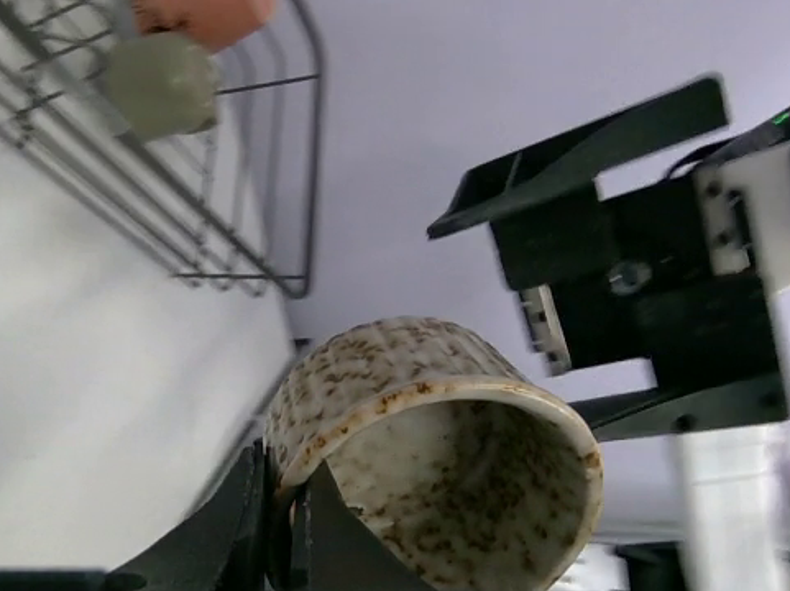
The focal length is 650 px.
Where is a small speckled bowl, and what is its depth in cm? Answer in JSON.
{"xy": [473, 471], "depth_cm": 16.9}
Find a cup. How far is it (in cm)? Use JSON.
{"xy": [160, 77], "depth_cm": 41.3}
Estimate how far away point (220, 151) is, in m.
0.599
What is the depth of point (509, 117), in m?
0.618
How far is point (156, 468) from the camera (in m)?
0.494
